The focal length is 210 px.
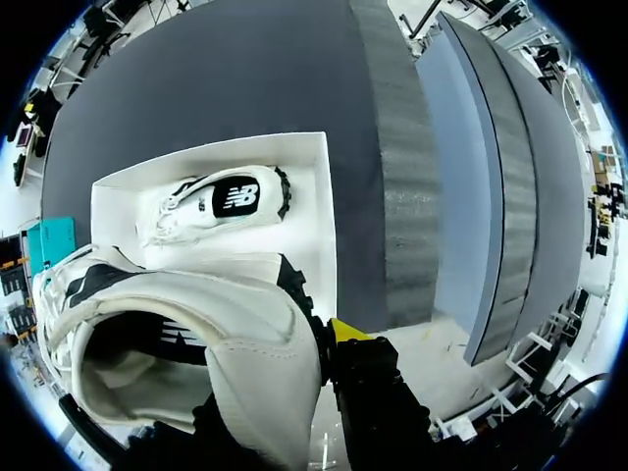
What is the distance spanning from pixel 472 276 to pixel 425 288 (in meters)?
0.296

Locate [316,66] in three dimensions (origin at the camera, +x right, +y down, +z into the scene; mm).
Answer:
(8, -345, 303)

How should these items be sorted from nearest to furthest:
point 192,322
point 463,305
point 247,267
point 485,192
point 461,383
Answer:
point 192,322 → point 247,267 → point 485,192 → point 463,305 → point 461,383

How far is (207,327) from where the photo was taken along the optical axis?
62 mm

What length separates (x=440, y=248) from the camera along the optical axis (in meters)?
0.360

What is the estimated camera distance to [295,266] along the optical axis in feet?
1.135

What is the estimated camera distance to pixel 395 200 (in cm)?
34.2

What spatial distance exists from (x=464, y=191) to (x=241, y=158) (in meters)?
0.434

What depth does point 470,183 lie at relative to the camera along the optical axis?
35.2 cm

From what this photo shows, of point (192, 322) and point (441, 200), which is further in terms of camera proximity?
point (441, 200)

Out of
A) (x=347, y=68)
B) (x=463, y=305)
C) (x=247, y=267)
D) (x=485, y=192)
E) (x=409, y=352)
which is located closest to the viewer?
(x=247, y=267)

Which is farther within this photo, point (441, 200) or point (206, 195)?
point (441, 200)

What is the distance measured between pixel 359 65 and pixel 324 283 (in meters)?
0.442

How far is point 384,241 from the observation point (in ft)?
1.146

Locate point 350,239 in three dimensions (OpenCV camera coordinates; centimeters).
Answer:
(6.5, -0.1, 34.7)

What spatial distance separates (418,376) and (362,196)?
1.805m

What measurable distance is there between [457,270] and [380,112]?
0.493 metres

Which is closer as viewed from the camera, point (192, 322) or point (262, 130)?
point (192, 322)

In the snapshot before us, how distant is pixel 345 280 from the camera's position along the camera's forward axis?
355 mm

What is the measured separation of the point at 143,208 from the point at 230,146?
289 mm

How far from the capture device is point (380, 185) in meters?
0.336

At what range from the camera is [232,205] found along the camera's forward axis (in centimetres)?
29.3

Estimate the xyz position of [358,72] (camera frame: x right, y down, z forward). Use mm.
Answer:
(93, -338, 306)
